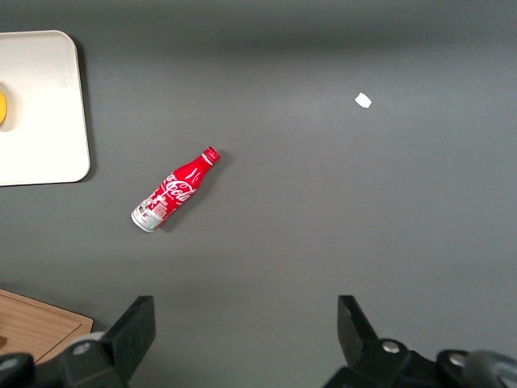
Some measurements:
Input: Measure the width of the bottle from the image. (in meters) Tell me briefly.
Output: roughly 0.050 m
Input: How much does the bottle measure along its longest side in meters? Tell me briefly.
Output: Best guess, 0.184 m.
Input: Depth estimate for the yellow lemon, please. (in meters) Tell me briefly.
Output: Approximately 0.561 m.
